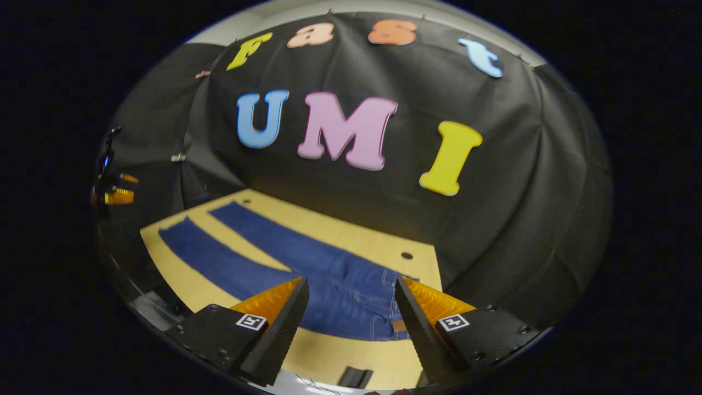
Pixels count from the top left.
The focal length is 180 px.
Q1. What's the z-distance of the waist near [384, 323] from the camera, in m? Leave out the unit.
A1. 0.283

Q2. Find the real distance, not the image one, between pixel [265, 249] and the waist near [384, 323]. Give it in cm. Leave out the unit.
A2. 37.5

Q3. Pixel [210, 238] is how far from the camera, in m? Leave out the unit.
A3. 0.385

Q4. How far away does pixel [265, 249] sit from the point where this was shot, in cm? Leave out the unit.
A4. 43.9

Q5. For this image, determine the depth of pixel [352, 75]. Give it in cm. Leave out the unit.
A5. 43.7

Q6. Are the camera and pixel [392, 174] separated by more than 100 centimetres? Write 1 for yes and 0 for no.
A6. 0

